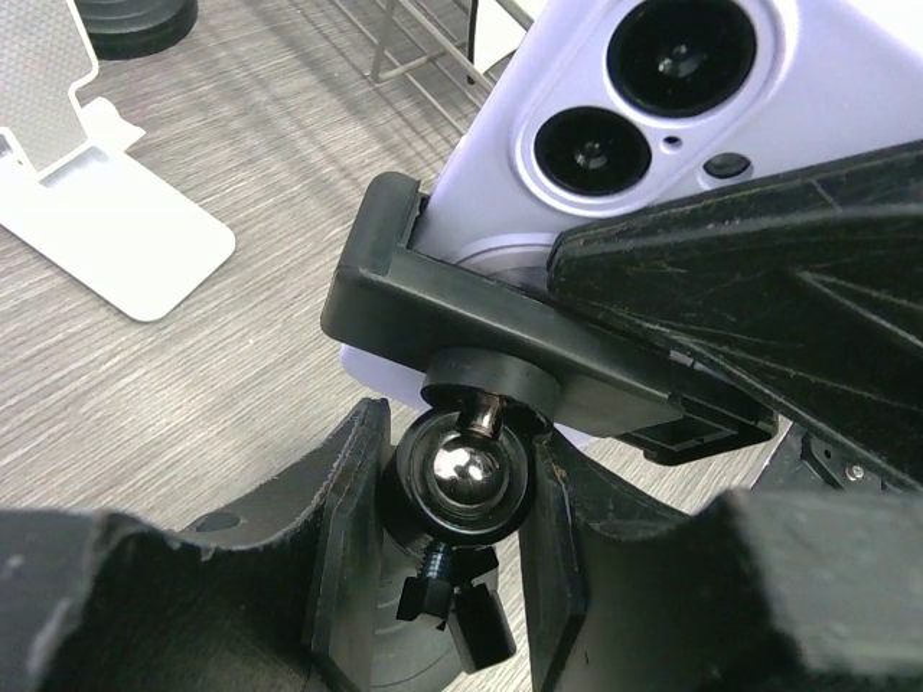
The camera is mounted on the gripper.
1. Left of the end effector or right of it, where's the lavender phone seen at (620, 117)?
right
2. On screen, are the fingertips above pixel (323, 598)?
yes
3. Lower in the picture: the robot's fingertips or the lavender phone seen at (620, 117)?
the robot's fingertips
